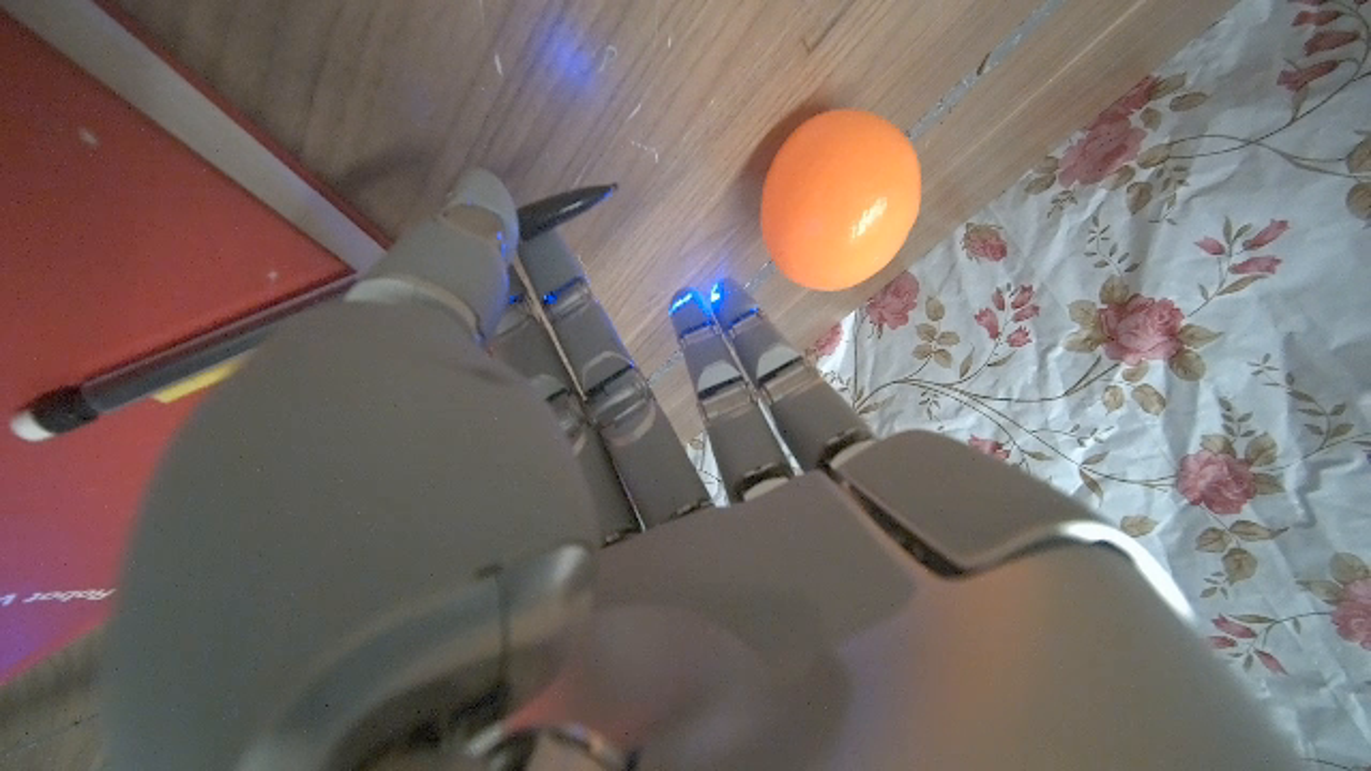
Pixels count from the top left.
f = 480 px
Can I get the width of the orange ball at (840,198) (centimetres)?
7.0 centimetres
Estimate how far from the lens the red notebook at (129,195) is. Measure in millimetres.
90 millimetres
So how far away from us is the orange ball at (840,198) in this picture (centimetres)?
20.8 centimetres
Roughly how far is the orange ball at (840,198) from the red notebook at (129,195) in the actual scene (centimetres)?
21.5 centimetres
